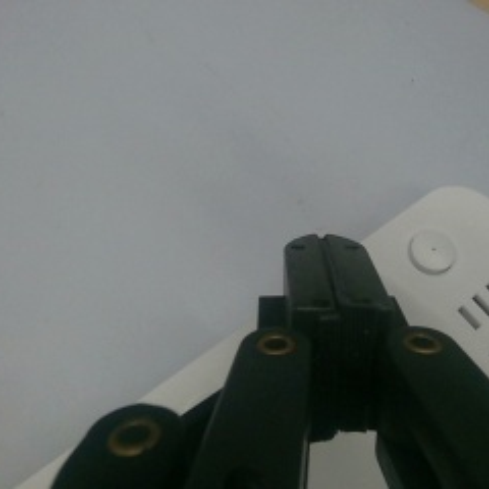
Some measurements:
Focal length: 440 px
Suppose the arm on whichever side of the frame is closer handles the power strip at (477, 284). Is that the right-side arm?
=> yes
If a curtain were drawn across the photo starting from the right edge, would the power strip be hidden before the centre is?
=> yes
